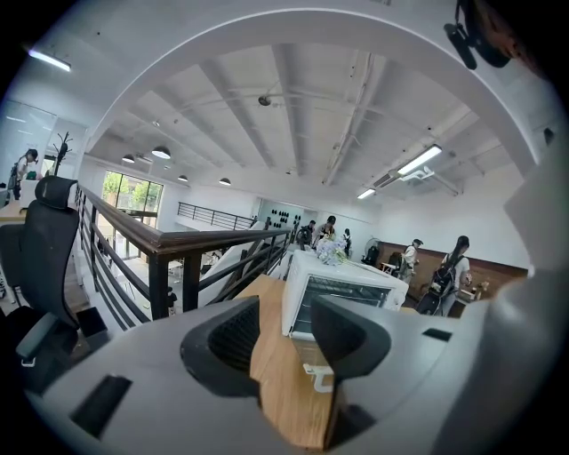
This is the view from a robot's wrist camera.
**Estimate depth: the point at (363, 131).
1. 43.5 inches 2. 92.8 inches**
2

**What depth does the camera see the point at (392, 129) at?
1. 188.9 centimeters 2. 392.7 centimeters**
1

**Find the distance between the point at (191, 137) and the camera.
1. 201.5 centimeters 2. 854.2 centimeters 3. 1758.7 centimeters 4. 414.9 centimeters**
4

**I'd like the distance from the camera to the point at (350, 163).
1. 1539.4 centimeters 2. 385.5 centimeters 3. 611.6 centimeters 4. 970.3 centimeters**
2

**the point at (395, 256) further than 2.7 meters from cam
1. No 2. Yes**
2

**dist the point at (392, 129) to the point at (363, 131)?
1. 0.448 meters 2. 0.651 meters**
2

